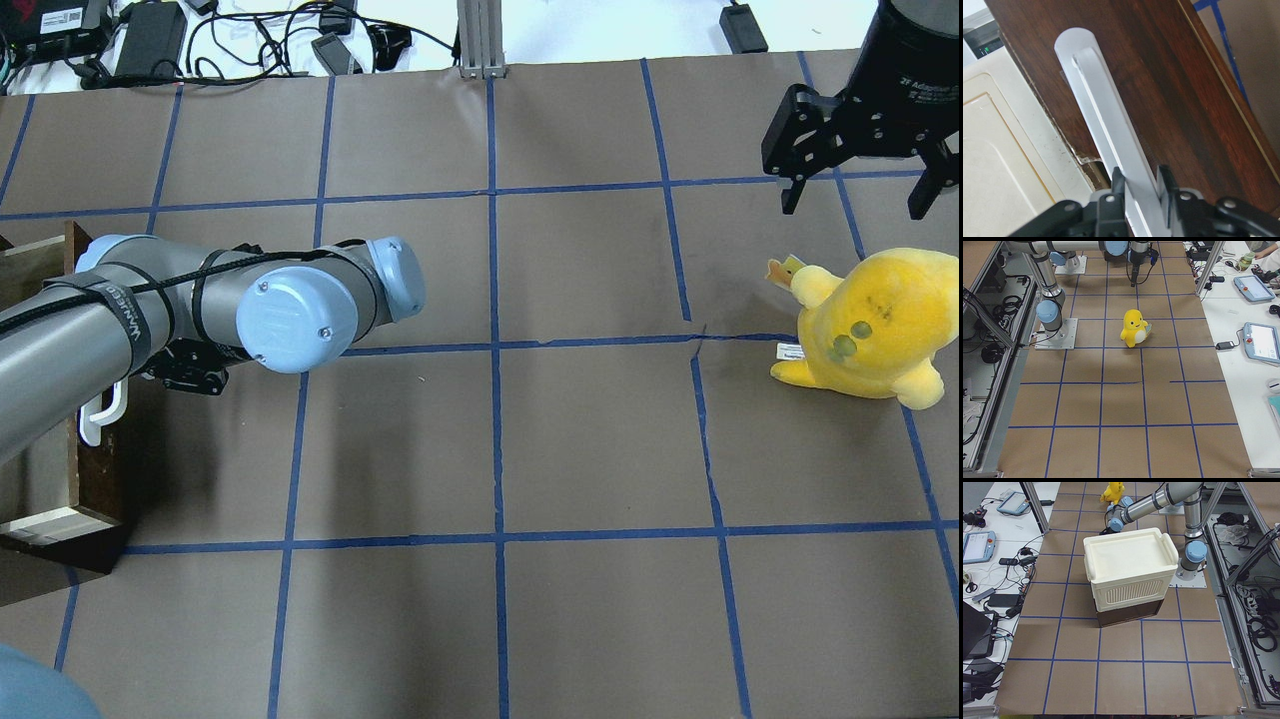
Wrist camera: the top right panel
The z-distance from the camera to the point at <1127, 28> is 10 inches.
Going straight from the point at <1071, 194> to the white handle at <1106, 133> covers 5 inches.
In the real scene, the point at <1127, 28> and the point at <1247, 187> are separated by 9 inches, point to point.
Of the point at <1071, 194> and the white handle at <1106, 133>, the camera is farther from the point at <1071, 194>.
